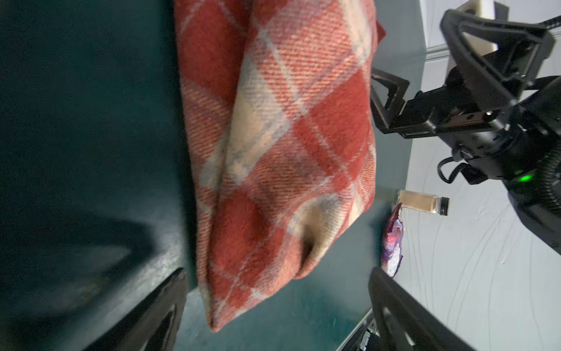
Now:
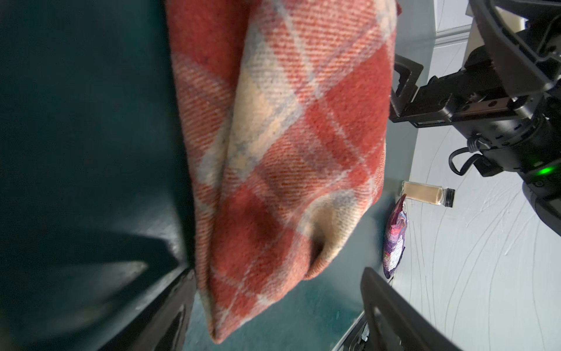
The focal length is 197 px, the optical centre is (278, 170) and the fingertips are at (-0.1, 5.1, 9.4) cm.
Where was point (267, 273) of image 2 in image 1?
[260, 269]
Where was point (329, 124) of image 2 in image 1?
[314, 136]
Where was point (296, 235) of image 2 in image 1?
[286, 235]
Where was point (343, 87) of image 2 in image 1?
[325, 104]
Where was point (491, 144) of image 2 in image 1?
[474, 153]
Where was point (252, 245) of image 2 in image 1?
[246, 243]
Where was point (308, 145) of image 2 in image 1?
[296, 155]
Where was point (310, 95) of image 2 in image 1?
[297, 112]
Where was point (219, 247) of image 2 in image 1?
[217, 243]
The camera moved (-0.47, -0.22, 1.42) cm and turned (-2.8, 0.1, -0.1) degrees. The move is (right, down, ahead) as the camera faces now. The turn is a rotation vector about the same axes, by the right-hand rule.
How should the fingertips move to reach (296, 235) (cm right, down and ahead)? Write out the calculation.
In image 1: (286, 235)
Lens distortion: small, but non-square pixels can throw off triangulation
Depth ≈ 9.3 cm
Right of the camera ≈ 0.9 cm
Down from the camera ≈ 2.9 cm
Offset = (right, down, depth) - fingertips = (0.9, 2.9, 9.3) - (-0.1, 5.1, 9.4) = (1.0, -2.2, -0.1) cm
Between the fingers? no
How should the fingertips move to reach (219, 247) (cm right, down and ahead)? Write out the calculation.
In image 1: (217, 243)
Lens distortion: small
Corrected for the turn = (217, 243) rotated by (2.8, -0.1, 0.1) degrees = (218, 232)
Disparity in y = 232 - 247 = -15 px
Pixels from centre = 232 - 170 = 62 px
Depth = (focal length · move down - pixels from centre · move ahead) / disparity = (197 · (-0.22) - 62 · 1.42) / (-15) = (-43.34 - 88.04) / (-15) = -131.38 / (-15) = 8.8 cm
Right of the camera ≈ -2.6 cm
Down from the camera ≈ 3.2 cm
Offset = (right, down, depth) - fingertips = (-2.6, 3.2, 8.8) - (-0.1, 5.1, 9.4) = (-2.5, -1.9, -0.6) cm
Between the fingers? no
